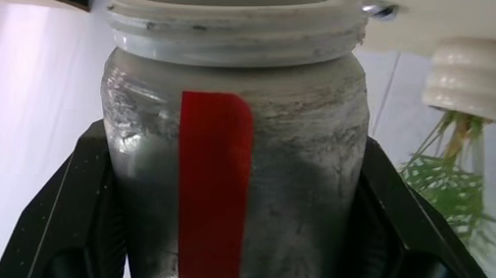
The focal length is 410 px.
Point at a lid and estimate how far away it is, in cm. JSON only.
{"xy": [209, 20], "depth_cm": 5.5}
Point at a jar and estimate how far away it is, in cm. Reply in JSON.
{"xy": [266, 41], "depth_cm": 5.5}
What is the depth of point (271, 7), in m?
0.055
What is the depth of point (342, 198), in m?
0.063
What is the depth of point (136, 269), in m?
0.075
